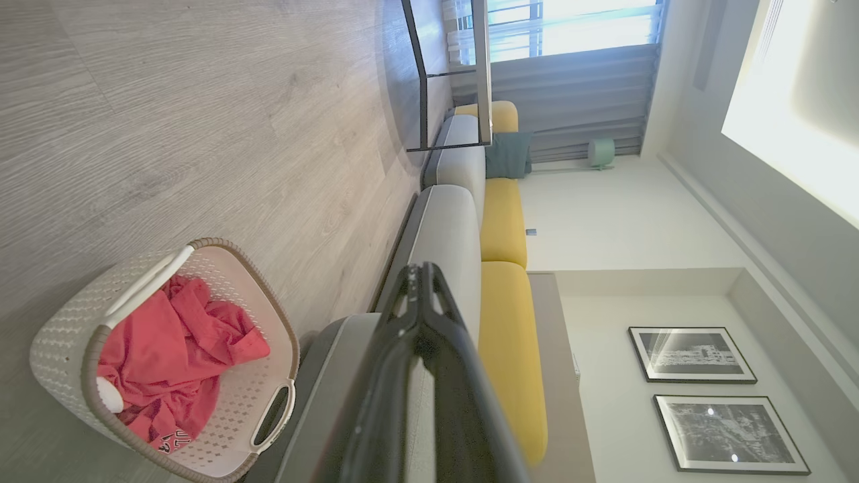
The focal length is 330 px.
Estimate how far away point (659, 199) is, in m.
3.146
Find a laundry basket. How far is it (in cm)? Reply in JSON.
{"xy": [216, 458], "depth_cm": 42.2}
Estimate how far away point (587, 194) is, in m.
3.418
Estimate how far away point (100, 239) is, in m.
0.401
